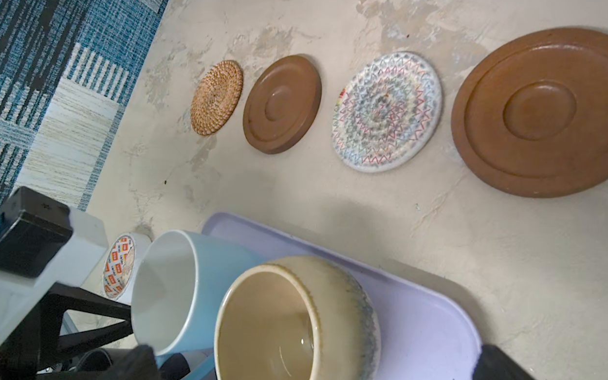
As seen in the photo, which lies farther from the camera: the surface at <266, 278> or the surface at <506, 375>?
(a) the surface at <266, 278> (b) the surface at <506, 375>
(a) the surface at <266, 278>
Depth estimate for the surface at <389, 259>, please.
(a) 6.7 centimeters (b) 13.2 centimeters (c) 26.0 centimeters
(c) 26.0 centimeters
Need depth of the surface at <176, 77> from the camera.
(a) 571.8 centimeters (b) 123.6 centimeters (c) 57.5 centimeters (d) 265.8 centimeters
(c) 57.5 centimeters
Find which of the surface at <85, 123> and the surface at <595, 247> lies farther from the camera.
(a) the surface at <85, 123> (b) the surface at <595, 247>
(a) the surface at <85, 123>
